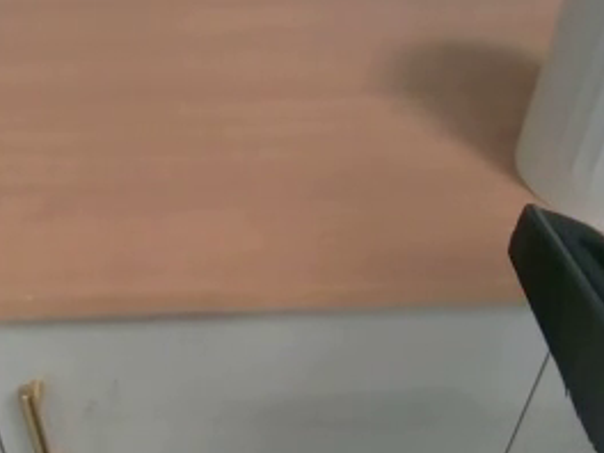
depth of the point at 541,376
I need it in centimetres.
57.5 centimetres.
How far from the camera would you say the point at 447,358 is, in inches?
Approximately 21.3 inches.
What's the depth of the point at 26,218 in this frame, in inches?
About 19.5 inches from the camera.
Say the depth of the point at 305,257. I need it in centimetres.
Approximately 48.8 centimetres.
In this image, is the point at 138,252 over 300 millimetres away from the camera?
yes
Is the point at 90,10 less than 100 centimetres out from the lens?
yes
